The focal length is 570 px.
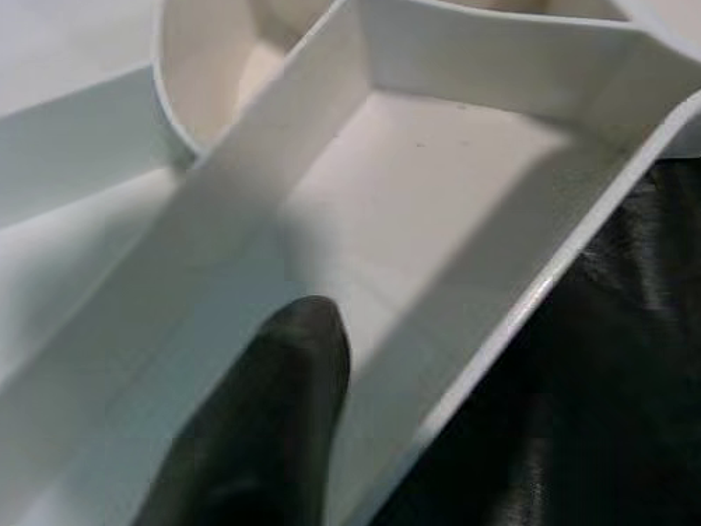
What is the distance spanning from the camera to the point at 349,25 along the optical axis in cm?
11.3

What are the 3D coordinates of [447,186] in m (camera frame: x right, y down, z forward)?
(0.022, -0.017, 0.126)

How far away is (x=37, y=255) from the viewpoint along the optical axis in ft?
0.413

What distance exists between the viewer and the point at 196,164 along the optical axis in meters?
0.114

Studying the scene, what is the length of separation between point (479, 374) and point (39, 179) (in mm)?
102

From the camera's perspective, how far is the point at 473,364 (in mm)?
86

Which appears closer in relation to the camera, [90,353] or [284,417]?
[284,417]

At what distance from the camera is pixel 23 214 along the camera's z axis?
0.129m

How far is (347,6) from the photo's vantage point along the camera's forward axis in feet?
0.359

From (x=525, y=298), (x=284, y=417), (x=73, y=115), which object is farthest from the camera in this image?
(x=73, y=115)

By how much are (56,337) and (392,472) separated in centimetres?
7.4

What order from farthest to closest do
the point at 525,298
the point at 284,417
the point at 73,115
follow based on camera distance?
the point at 73,115 > the point at 525,298 > the point at 284,417

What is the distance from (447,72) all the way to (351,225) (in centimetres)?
4.0

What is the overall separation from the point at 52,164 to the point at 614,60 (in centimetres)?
11.7

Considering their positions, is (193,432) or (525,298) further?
(525,298)

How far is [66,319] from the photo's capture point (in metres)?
0.118

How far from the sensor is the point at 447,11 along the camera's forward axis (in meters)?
0.109

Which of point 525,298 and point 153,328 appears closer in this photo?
point 525,298

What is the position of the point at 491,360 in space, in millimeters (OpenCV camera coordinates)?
(22, 15, 86)

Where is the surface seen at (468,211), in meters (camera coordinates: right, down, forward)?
(0.026, -0.011, 0.122)

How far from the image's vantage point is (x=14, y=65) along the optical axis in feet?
0.455

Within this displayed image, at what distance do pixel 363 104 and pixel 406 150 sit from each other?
0.051 feet

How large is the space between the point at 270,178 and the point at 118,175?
33 millimetres
